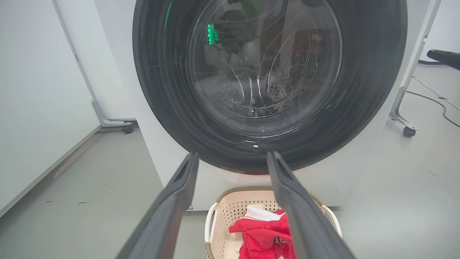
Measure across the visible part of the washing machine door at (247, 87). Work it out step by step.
Actual size ≈ 45.7 cm
Opposite edges: (141, 87), (391, 87)
Apparent size = 391 - 141 = 250 px
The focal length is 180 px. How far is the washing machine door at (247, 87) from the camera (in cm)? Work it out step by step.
Depth = focal length × actual size / apparent size = 180 × 45.7 / 250 = 32.9 cm
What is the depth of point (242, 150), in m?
0.40
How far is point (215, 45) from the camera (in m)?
0.35
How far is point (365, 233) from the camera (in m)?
0.50
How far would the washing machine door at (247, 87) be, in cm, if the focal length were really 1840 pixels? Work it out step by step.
Depth = focal length × actual size / apparent size = 1840 × 45.7 / 250 = 336.4 cm
